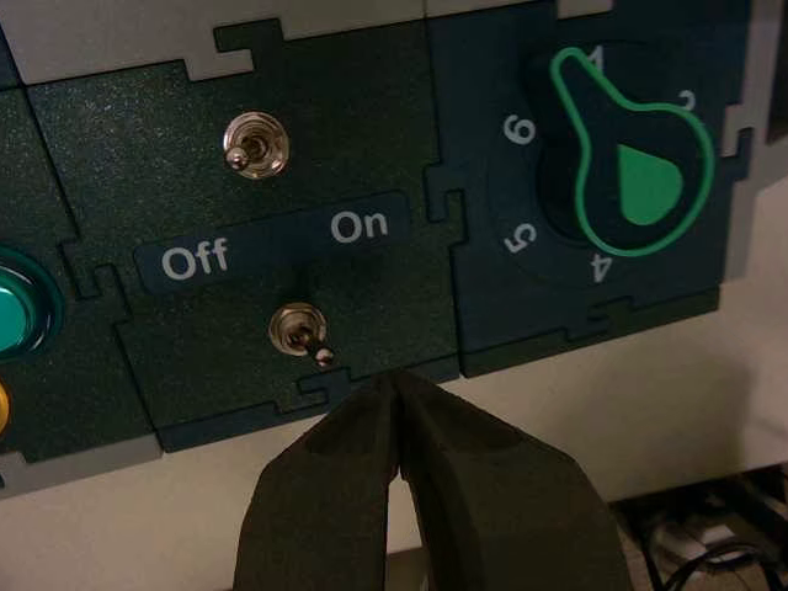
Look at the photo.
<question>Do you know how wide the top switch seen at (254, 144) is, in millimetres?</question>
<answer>17 mm</answer>
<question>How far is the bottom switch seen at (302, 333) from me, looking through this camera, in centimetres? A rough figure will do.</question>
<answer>16 cm</answer>
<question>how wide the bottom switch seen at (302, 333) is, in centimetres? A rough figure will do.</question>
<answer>2 cm</answer>
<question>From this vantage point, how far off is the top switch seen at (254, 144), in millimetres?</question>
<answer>139 mm</answer>
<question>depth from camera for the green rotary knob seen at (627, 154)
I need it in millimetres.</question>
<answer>140 mm</answer>
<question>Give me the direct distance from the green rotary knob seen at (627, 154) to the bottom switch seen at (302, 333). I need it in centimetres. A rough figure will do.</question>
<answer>10 cm</answer>
